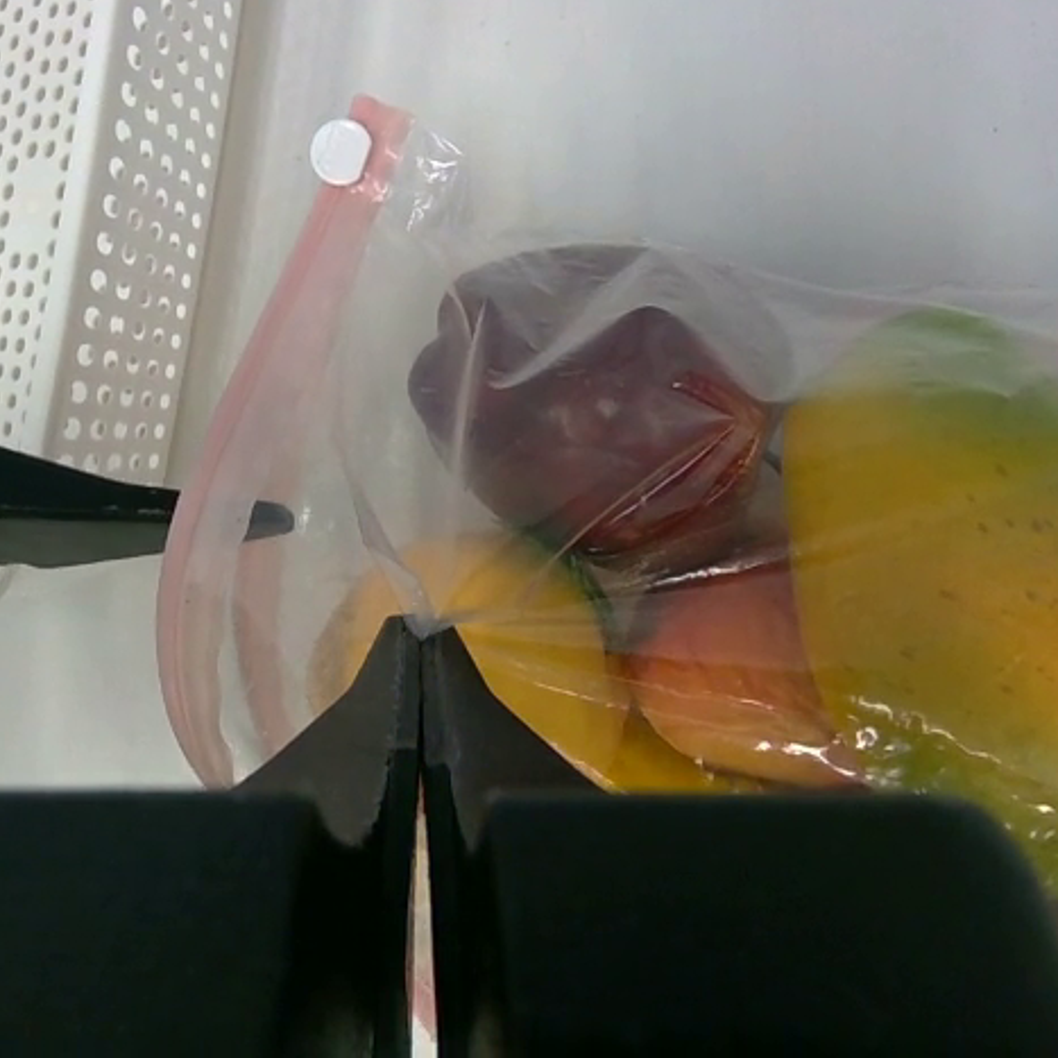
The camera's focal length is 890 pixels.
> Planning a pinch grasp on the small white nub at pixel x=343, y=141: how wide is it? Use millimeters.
roughly 15 millimetres
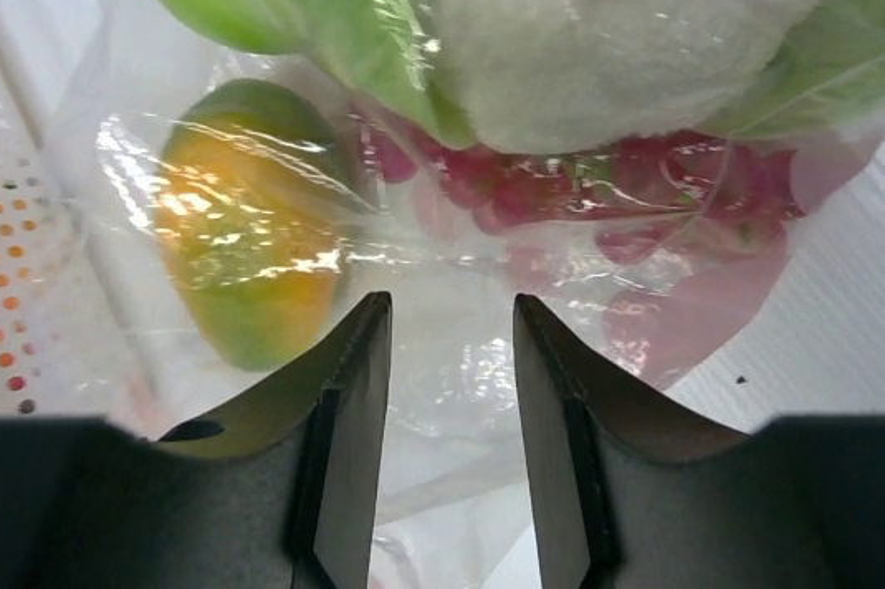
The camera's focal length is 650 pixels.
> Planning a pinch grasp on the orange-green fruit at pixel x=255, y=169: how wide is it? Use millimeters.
roughly 59 millimetres
